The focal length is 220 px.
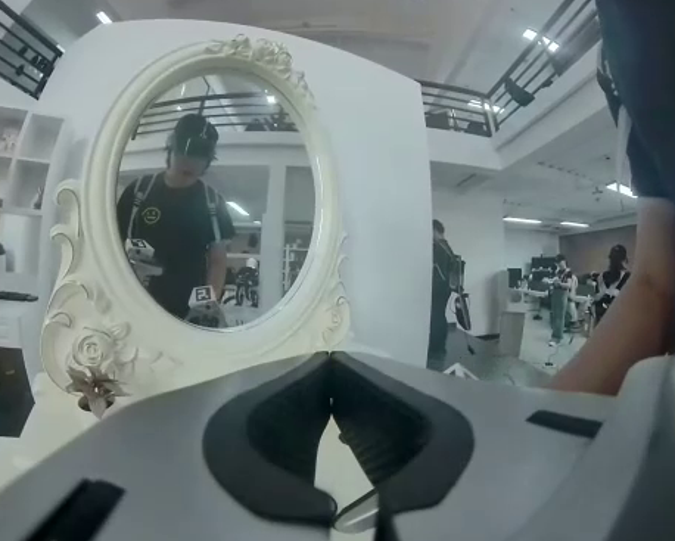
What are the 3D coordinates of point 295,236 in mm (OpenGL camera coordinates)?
(-108, 87, -561)

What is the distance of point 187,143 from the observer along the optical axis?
0.343 metres

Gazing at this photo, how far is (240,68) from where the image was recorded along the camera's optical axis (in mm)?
347

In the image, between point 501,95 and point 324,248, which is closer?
point 324,248

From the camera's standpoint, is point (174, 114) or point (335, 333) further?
point (335, 333)

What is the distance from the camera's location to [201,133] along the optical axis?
1.184 ft

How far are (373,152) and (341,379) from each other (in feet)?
3.115

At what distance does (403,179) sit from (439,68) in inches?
189.69

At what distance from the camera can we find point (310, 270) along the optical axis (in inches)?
21.93

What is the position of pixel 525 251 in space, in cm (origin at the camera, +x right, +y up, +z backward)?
(391.3, 31.0, -390.6)

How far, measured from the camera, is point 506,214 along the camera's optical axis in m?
3.868

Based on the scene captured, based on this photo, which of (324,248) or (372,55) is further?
(372,55)

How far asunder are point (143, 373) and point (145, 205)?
28.0 cm

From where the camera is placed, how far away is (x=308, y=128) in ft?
1.713

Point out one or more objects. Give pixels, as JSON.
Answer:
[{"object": "flower ornament", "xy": [93, 382]}, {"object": "oval mirror", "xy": [211, 205]}]

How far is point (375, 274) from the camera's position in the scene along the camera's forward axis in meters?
0.867

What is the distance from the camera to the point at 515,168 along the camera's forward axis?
250.2cm

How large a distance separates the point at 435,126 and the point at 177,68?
11.119 feet
